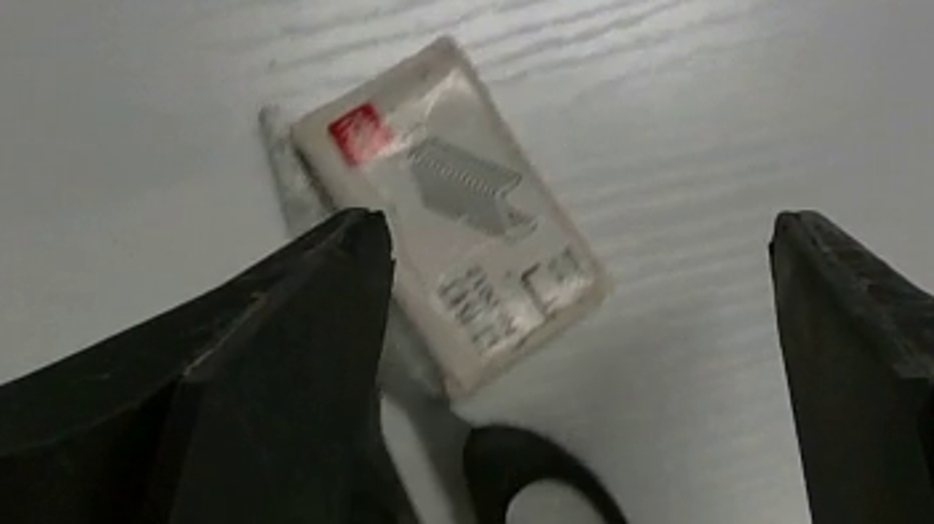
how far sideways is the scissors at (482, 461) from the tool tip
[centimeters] 1.7 centimeters left, approximately.
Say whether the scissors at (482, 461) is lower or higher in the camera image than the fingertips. In the camera image, the scissors at (482, 461) appears lower than the fingertips.
